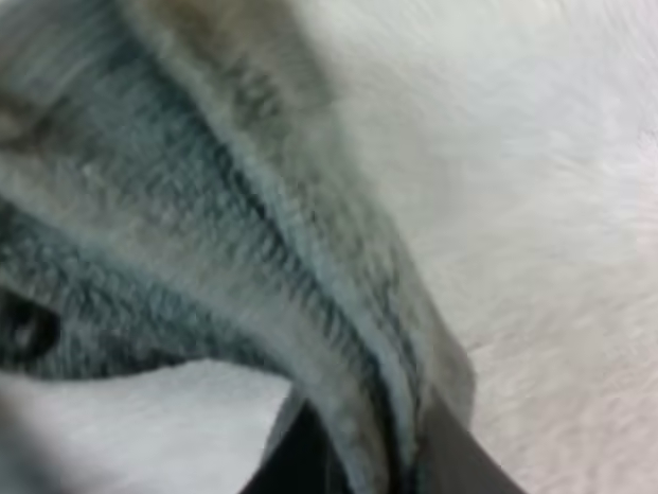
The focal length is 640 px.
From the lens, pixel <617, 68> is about 238 millimetres away.
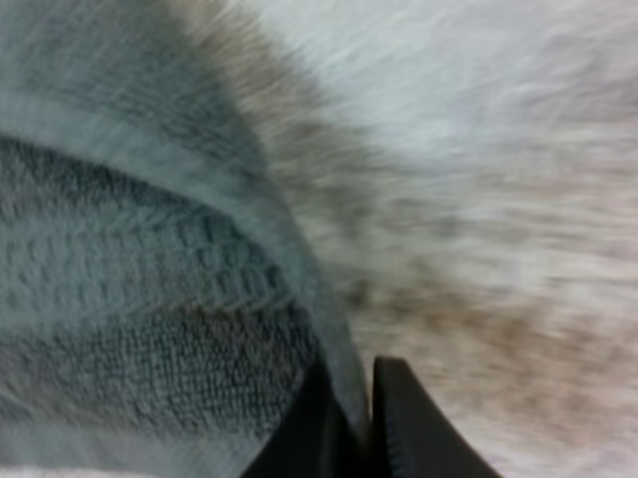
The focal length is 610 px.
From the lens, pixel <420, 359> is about 139 millimetres away.
